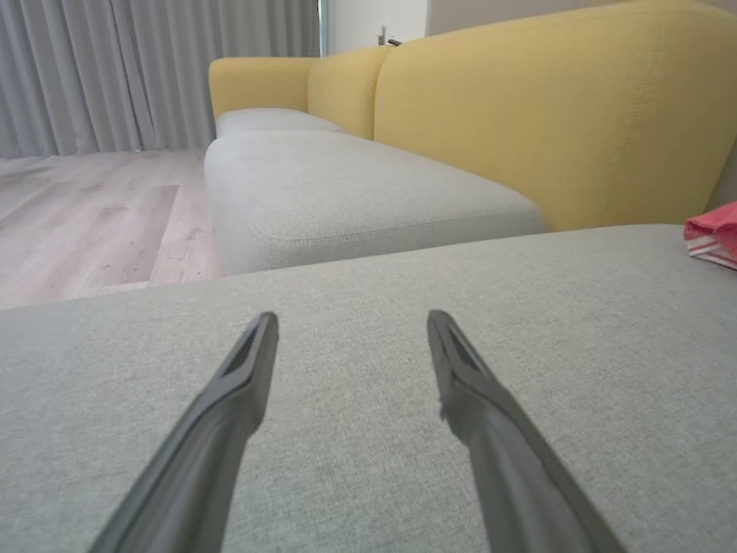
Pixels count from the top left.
distance from camera to the spot at pixel x=401, y=69? [centimetres] 129.0 centimeters.
distance from camera to the spot at pixel x=586, y=243? [centimetres] 42.3 centimeters.
distance from camera to the spot at pixel x=470, y=48? [centimetres] 95.8 centimeters.
distance from camera to the spot at pixel x=453, y=505? [centimetres] 14.5 centimeters.
distance from camera to the spot at pixel x=441, y=254? [centimetres] 37.5 centimeters.
distance from camera to the spot at pixel x=509, y=171? [centimetres] 84.8 centimeters.
i need the depth for the spot at pixel x=479, y=412
[centimetres] 7.8 centimeters.
Please give distance of the spot at pixel x=470, y=48 from the spot at pixel x=401, y=69. [centimetres] 38.3 centimeters.
